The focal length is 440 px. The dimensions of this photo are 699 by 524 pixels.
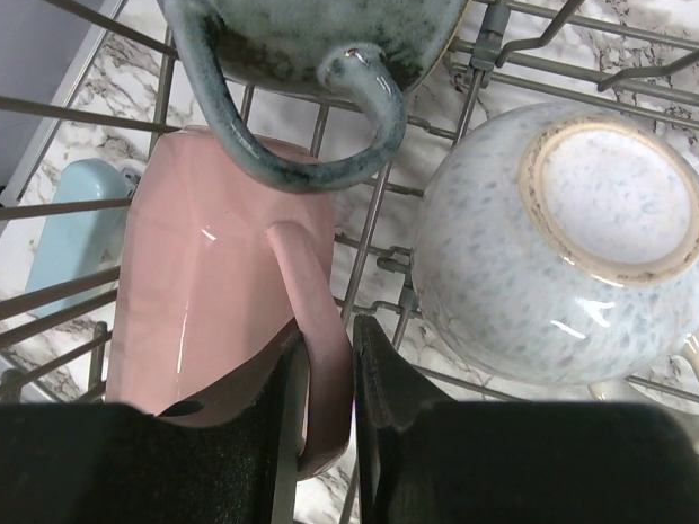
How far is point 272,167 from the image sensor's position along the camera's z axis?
0.352 ft

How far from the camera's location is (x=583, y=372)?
126 mm

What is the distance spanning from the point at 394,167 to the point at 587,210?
13.3 centimetres

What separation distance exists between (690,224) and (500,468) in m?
0.12

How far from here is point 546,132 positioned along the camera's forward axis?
12.9 centimetres

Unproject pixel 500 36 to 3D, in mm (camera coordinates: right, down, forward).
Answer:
(64, -96, 189)

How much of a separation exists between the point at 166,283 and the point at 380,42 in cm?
9.9

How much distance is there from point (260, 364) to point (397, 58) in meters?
0.09

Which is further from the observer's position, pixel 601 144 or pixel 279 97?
pixel 279 97

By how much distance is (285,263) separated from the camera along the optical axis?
12.8 cm

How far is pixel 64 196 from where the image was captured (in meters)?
0.23

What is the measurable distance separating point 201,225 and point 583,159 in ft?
0.38

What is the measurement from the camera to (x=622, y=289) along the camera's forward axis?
0.375 feet

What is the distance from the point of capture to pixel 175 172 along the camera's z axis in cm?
14.4

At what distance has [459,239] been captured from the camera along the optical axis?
13.0 cm

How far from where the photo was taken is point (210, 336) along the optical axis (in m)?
0.14

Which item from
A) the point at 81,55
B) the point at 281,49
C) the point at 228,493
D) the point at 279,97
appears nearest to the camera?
the point at 228,493

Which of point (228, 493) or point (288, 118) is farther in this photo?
point (288, 118)

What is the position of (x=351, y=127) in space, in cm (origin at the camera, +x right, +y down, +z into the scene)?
(0.1, -7.3, 24.1)

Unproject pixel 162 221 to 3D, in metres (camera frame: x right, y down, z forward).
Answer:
(-0.061, -0.013, 0.145)

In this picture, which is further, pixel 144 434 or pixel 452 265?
pixel 452 265

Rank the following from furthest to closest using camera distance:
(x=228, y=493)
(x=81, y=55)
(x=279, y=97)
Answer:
(x=81, y=55), (x=279, y=97), (x=228, y=493)

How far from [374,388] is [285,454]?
2.1 centimetres
